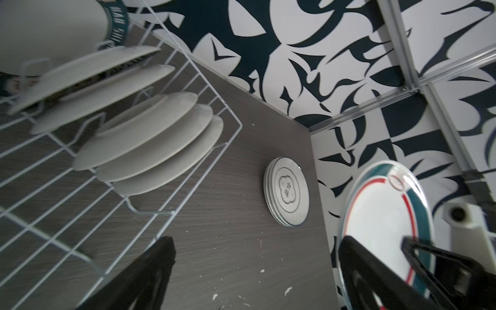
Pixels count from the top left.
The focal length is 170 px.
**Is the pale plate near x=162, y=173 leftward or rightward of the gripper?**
left

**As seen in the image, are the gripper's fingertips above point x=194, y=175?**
no

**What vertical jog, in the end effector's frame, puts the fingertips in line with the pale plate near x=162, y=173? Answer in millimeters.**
23 down

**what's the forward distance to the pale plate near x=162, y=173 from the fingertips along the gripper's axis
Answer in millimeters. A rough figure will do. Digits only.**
100

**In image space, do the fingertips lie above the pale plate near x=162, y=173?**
no

